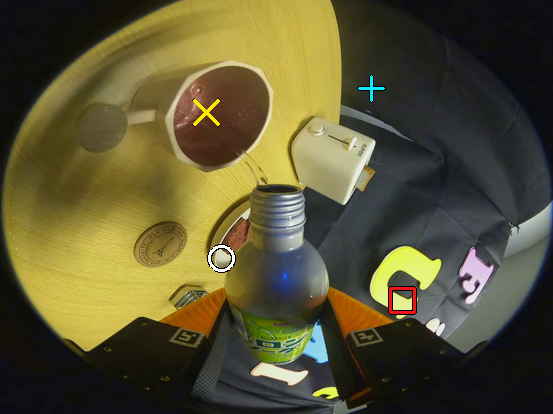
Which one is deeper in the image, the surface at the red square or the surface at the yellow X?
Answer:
surface at the red square
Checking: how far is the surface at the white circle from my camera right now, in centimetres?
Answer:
37.6
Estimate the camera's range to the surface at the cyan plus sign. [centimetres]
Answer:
58.1
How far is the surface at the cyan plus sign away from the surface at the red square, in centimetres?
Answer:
101.0
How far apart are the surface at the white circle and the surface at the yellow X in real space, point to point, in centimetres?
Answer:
32.4
